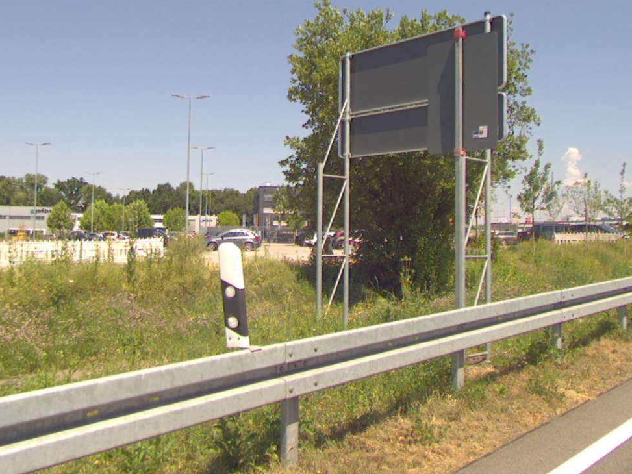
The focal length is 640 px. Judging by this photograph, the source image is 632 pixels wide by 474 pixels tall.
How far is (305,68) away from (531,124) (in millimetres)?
6085

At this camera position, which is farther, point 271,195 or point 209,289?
point 271,195

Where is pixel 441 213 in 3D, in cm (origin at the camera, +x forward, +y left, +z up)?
(1936, -355, 68)

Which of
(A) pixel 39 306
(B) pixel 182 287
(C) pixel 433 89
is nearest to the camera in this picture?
(C) pixel 433 89

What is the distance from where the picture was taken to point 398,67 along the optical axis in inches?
311

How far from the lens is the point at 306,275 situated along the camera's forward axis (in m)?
17.6

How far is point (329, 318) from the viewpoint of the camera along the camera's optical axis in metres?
15.8

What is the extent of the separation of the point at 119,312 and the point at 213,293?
108 inches

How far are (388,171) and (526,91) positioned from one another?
15.2ft

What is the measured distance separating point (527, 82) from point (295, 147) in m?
6.26

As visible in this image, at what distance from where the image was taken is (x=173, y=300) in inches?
549

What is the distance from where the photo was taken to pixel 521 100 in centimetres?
1803

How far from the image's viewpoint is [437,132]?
554 centimetres

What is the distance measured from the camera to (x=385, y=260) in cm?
1793

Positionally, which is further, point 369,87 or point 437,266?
point 437,266

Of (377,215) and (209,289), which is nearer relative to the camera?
(209,289)

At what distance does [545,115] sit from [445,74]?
1312cm

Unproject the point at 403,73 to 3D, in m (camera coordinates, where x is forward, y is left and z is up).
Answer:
(7.88, -1.03, 1.89)

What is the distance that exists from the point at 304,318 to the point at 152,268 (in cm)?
369

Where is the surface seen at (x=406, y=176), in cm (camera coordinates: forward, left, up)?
(1793, -239, 158)

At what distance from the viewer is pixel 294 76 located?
19084 mm

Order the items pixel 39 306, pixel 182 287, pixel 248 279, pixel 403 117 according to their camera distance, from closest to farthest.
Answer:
pixel 403 117, pixel 39 306, pixel 182 287, pixel 248 279

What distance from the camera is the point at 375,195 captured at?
19.8 meters
